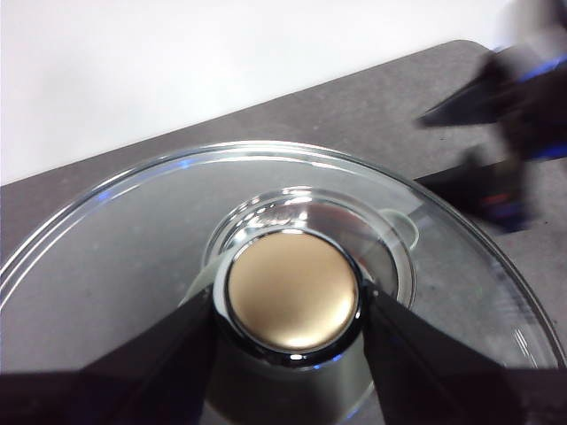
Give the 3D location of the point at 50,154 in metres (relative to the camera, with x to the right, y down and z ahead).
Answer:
(-0.434, -0.106, 0.734)

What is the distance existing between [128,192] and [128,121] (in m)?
0.64

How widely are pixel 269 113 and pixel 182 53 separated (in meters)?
0.23

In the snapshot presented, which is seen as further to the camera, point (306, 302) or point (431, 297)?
point (431, 297)

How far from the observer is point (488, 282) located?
18.7cm

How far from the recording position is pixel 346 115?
0.89m

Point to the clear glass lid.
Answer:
[114, 240]

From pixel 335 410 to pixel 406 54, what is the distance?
1.09 metres

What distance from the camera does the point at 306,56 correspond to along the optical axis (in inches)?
35.12

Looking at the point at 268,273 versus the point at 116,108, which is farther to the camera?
the point at 116,108

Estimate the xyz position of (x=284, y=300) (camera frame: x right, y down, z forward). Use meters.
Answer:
(-0.001, 0.023, 0.107)

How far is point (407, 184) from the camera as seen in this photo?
201mm

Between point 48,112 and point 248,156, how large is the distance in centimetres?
63.0

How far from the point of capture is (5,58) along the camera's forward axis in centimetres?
59.8

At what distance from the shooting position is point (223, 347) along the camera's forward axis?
116 millimetres

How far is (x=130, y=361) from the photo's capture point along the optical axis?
8.2cm

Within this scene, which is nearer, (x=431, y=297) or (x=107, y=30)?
(x=431, y=297)

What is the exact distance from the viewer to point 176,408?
0.297ft
